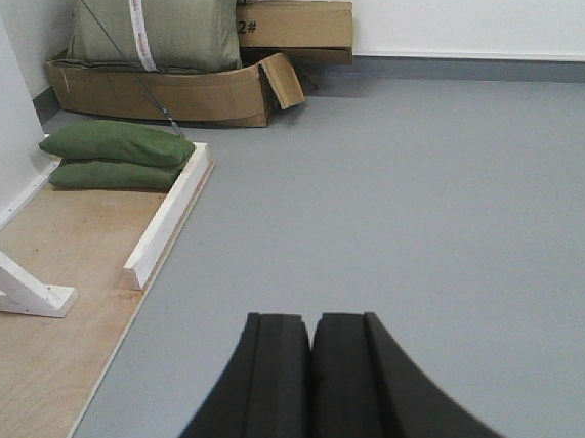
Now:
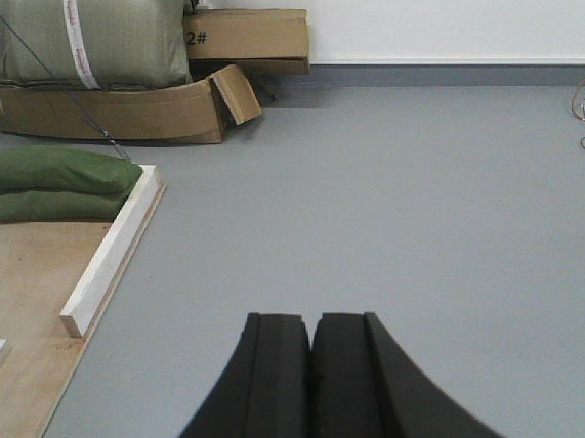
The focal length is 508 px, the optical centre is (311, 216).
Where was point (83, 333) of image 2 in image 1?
[142, 286]
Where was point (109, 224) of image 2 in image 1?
[163, 194]
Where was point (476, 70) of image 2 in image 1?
[517, 65]
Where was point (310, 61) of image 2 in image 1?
[354, 52]
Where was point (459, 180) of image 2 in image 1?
[495, 168]
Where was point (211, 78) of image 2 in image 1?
[260, 64]
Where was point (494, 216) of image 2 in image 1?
[528, 202]
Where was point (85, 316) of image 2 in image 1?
[144, 271]
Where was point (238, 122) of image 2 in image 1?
[283, 107]
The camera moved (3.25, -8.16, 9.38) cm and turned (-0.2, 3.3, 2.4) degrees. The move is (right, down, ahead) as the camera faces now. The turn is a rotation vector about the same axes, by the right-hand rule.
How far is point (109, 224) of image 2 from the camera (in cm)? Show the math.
Match in image 1: (163, 194)
Lens distortion: small
Without the rotation = (163, 194) rotated by (0.2, -3.3, -2.4) degrees = (130, 199)
Parallax in y = 199 - 224 = -25 px
Pixels from centre = 199 - 216 = -17 px
Depth = (focal length × move down - pixels from centre × move ahead) / parallax = (508 × (-8.16) - (-17) × 9.38) / (-25) = (-4145.28 - (-159.46)) / (-25) = -3985.82 / (-25) = 159.4 cm
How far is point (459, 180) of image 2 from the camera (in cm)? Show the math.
Match in image 1: (495, 168)
Lens distortion: small
Without the rotation = (495, 168) rotated by (0.2, -3.3, -2.4) degrees = (460, 160)
Parallax in y = 160 - 180 = -20 px
Pixels from centre = 160 - 216 = -56 px
Depth = (focal length × move down - pixels from centre × move ahead) / parallax = (508 × (-8.16) - (-56) × 9.38) / (-20) = (-4145.28 - (-525.28)) / (-20) = -3620 / (-20) = 181.0 cm
